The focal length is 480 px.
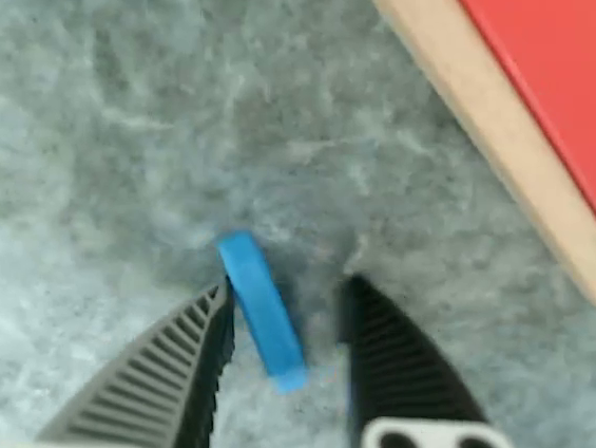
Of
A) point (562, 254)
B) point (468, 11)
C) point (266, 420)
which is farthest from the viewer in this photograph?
point (266, 420)

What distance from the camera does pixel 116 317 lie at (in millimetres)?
118

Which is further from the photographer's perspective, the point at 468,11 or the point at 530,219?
the point at 530,219

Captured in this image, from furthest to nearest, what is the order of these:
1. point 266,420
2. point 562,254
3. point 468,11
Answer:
point 266,420
point 562,254
point 468,11

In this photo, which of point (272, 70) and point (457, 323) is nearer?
point (272, 70)

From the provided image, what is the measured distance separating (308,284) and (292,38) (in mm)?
57

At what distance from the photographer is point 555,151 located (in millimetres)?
102

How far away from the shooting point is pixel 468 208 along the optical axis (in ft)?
0.365

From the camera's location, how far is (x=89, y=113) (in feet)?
0.321

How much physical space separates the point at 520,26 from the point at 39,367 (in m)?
0.136

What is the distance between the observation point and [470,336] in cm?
12.7

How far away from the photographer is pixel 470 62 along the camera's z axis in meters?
0.095

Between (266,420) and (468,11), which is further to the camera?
(266,420)

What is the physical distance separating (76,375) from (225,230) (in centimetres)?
5.9

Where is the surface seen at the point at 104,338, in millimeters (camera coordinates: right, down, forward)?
(-49, 29, 120)

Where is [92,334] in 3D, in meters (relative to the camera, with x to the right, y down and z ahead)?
(-0.052, 0.028, 0.120)

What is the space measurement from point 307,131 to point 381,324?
4.5cm

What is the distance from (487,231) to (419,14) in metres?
0.052

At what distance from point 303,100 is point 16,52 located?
0.188 feet

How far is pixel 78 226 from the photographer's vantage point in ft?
0.354

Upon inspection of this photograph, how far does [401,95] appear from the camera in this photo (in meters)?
0.100

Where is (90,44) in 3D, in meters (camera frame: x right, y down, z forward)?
(-0.041, -0.035, 0.093)

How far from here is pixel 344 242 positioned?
11.3 cm
